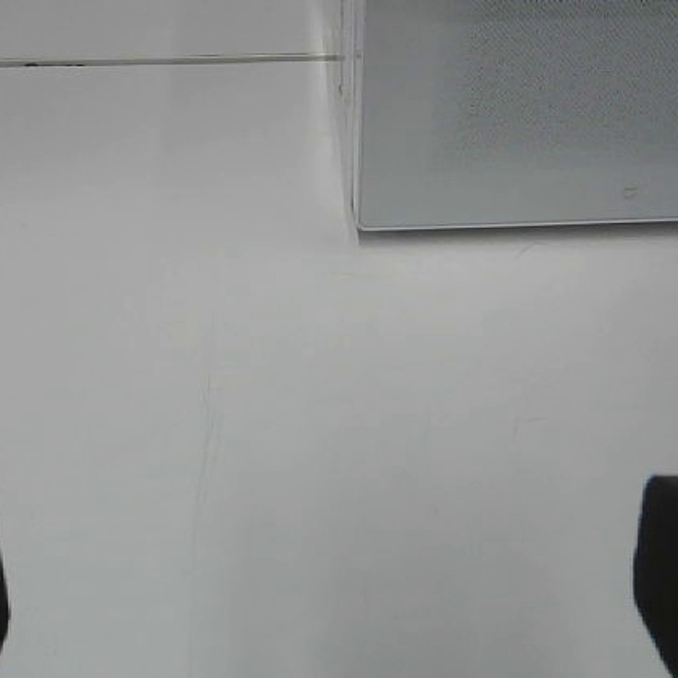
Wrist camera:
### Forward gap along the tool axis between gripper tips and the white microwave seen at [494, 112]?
367 mm

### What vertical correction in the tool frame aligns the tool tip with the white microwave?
Up: 39 mm

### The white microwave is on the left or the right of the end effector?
Right

